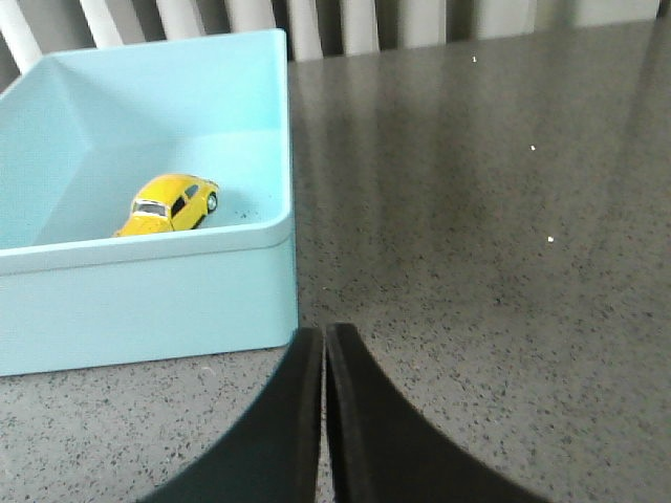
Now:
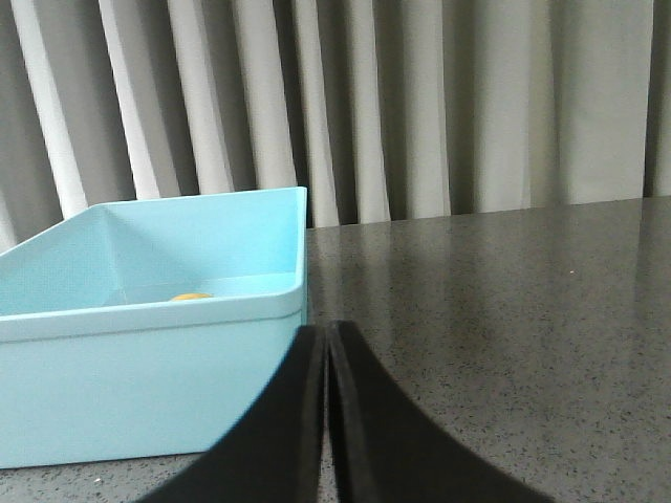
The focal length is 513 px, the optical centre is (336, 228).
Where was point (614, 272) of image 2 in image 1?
[615, 129]
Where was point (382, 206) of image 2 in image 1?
[369, 30]
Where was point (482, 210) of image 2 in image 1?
[481, 34]
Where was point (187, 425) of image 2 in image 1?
[184, 339]
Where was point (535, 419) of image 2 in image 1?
[519, 316]
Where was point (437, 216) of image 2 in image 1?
[431, 44]
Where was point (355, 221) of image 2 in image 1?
[340, 51]
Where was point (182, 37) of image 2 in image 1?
out of view
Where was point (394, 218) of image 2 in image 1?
[383, 46]
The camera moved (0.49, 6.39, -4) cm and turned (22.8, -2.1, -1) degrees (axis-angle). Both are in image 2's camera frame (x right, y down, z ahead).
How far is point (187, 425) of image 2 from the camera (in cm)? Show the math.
In image 1: (184, 339)
Lens distortion: small
Corrected for the turn = (184, 339) rotated by (-22.8, 2.1, 1) degrees = (173, 581)
Disparity in y = 581 − 425 = 156 px
Pixels from centre = 581 − 228 = 353 px
Depth = (focal length × move down − pixels from centre × move ahead) / disparity = (513 × 6.39 − 353 × (-4)) / 156 = (3278.07 − (-1412)) / 156 = 4690.07 / 156 = 30.1 cm
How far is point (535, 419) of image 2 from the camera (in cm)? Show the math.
In image 1: (519, 316)
Lens distortion: small
Corrected for the turn = (519, 316) rotated by (-22.8, 2.1, 1) degrees = (571, 563)
Disparity in y = 563 − 419 = 144 px
Pixels from centre = 563 − 228 = 335 px
Depth = (focal length × move down − pixels from centre × move ahead) / disparity = (513 × 6.39 − 335 × (-4)) / 144 = (3278.07 − (-1340)) / 144 = 4618.07 / 144 = 32.1 cm
